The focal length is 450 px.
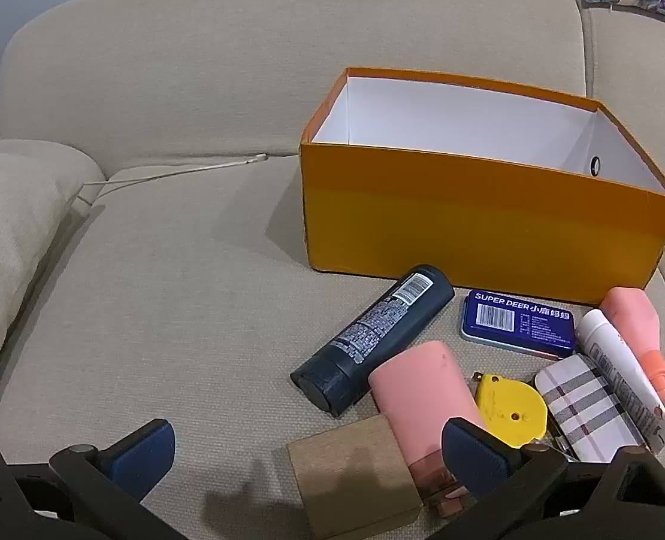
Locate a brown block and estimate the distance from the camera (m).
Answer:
(354, 481), 0.212 m

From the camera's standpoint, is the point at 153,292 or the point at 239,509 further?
the point at 153,292

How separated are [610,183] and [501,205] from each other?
8.3cm

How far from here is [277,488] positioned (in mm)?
246

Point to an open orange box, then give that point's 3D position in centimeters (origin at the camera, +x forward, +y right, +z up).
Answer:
(485, 229), at (31.4, 11.2, 3.1)

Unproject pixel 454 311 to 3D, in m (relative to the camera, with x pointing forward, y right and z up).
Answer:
(0.341, 0.096, -0.031)

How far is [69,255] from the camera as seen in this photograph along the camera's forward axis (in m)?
0.441

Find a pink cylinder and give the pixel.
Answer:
(417,396)

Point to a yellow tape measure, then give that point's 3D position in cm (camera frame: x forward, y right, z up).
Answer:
(513, 407), at (25.8, 11.6, -8.5)

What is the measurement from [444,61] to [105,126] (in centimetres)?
48.9

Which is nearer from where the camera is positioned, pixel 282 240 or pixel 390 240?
pixel 390 240

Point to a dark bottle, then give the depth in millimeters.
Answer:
[371, 339], 289 millimeters

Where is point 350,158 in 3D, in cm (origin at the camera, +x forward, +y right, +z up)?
(29.9, 1.2, 7.6)

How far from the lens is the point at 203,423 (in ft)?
0.917

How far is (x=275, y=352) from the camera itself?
1.055 ft

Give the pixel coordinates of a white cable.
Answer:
[185, 169]

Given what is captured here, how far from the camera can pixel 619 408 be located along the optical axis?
0.823 ft

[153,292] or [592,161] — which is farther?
[592,161]

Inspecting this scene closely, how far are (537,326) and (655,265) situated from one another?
0.120 metres

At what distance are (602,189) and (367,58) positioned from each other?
1.238ft

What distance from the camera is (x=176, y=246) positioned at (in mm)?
428

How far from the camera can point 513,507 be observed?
0.069 metres

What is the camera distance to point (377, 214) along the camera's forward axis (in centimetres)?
32.6
